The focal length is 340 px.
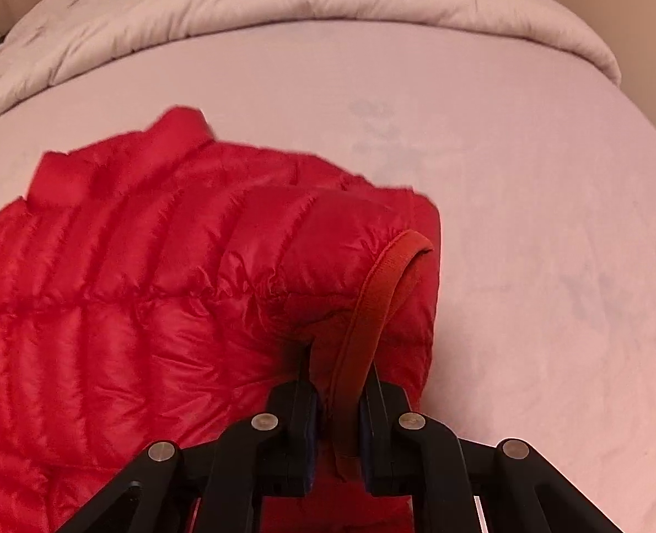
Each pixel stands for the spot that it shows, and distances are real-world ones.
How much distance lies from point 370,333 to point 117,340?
0.107 metres

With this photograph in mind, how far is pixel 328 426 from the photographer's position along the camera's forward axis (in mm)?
90

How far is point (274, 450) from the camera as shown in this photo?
0.233ft

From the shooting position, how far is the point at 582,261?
20.6 centimetres

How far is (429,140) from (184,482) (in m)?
0.285

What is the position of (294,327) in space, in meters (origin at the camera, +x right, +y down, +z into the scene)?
(-0.011, 0.020, 0.112)

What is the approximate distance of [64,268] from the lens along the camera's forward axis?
13.8 cm

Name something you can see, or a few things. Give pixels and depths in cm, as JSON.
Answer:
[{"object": "bed", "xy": [559, 222], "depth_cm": 22.3}, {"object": "grey duvet", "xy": [283, 7], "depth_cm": 38.0}, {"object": "sleeve cuff", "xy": [371, 300], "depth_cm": 9.4}]

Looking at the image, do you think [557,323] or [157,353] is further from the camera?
[557,323]

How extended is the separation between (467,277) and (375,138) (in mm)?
140

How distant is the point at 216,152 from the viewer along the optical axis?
211mm

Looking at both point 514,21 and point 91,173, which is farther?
point 514,21

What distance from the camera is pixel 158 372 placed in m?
0.120

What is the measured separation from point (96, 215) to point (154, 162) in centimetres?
7.0

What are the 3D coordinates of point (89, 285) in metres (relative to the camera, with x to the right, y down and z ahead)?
(-0.115, 0.009, 0.134)

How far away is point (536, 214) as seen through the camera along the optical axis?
227 millimetres

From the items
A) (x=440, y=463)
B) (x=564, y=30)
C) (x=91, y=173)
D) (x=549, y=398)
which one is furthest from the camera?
(x=564, y=30)

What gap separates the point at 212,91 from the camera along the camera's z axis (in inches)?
12.39
